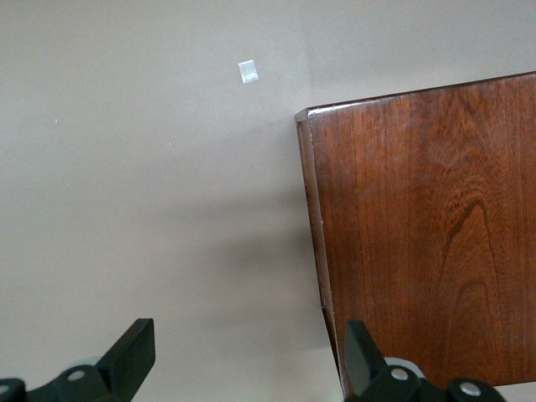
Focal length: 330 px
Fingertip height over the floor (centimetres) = 37.9
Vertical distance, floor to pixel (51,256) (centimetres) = 0.0
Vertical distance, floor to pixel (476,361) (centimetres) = 20.6
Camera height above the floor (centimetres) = 52.4
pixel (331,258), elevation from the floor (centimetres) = 20.7
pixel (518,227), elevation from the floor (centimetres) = 20.8
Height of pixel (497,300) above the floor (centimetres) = 20.7
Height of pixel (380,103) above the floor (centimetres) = 20.7
